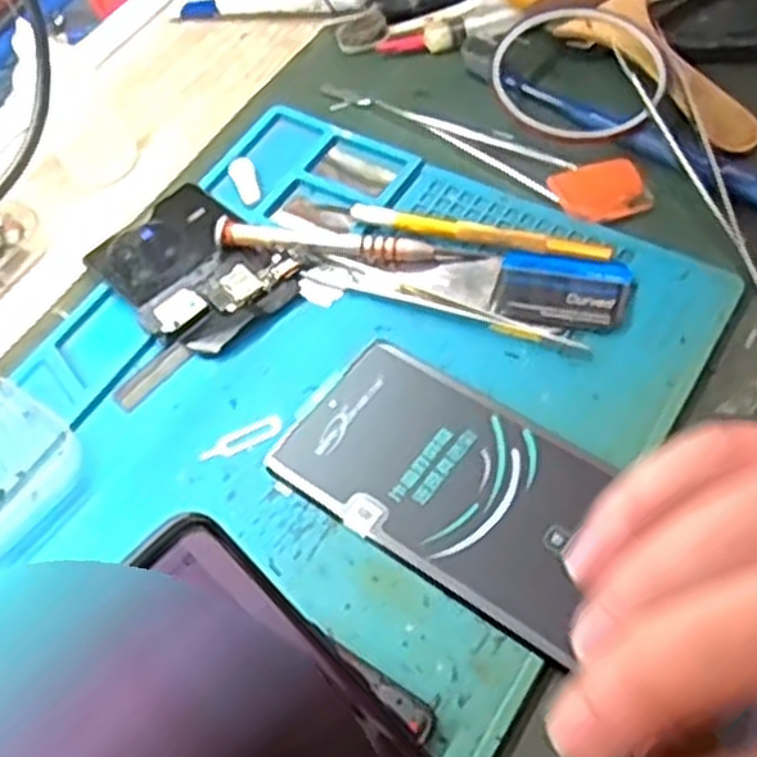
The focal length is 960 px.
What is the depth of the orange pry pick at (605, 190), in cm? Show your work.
Edges: (557, 204), (644, 177)
True size parallel to the image plane: about 4.1 cm
Size in pixels = sqrt((644 - 557)^2 + (204 - 177)^2) = 91 px
Depth = focal length * true size / size in pixels = 960 * 4.1 / 91 = 43.3 cm
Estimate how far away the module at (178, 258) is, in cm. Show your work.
Edges: (145, 213), (248, 326)
True size parallel to the image plane: about 6.8 cm
Size in pixels = sqrt((248 - 145)^2 + (326 - 213)^2) = 153 px
Depth = focal length * true size / size in pixels = 960 * 6.8 / 153 = 42.7 cm
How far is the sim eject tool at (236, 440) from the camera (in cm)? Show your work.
Edges: (199, 458), (283, 422)
True size parallel to the image plane: about 3.6 cm
Size in pixels = sqrt((283 - 199)^2 + (458 - 422)^2) = 91 px
Depth = focal length * true size / size in pixels = 960 * 3.6 / 91 = 38.0 cm
